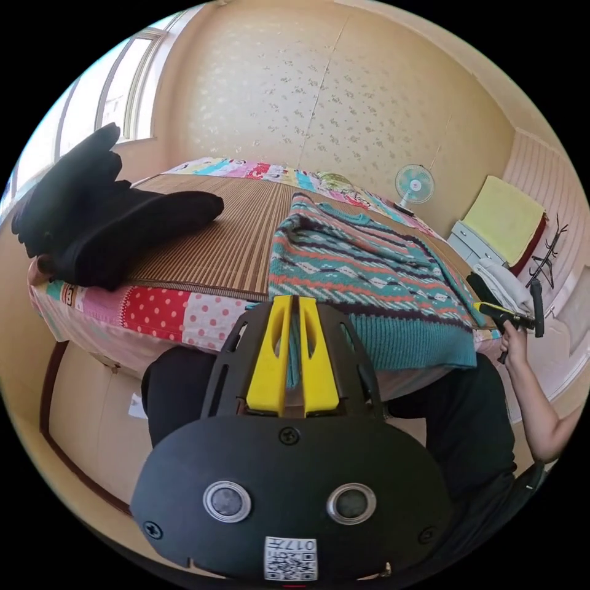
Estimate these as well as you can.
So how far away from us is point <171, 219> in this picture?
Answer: 30.5 centimetres
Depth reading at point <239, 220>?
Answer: 48.6 centimetres
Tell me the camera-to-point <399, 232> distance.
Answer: 89.1 centimetres
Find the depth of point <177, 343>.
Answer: 24.8 centimetres
